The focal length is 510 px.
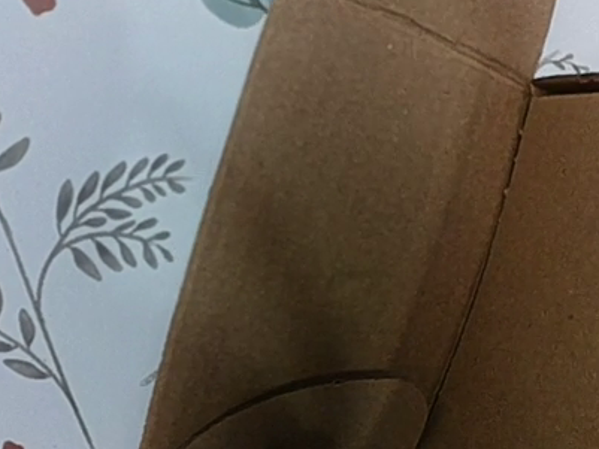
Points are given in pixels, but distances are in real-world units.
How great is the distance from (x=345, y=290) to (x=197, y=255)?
0.092ft

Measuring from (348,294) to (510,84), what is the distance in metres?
0.055

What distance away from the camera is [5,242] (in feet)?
0.255

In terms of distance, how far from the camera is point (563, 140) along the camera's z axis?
3.28 inches

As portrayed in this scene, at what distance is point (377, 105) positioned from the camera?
0.091 meters

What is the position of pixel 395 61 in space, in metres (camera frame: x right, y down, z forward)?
(0.018, -0.030, 0.091)

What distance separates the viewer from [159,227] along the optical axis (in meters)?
0.085

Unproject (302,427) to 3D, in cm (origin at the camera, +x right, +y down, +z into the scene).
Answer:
(0.1, 4.0, 9.6)

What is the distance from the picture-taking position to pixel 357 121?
0.091 metres

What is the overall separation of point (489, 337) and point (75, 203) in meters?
0.080

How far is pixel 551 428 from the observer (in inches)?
2.75

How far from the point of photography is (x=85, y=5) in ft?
0.246

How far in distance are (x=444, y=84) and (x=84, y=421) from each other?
9.5cm

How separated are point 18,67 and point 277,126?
46 mm

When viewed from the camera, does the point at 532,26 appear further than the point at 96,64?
Yes

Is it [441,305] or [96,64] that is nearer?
[96,64]

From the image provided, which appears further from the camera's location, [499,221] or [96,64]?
[499,221]

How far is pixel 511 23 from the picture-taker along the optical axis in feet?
0.318

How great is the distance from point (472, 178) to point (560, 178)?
0.064 feet

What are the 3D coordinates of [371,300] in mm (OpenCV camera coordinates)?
(14, 15, 96)

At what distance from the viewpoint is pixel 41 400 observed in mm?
83
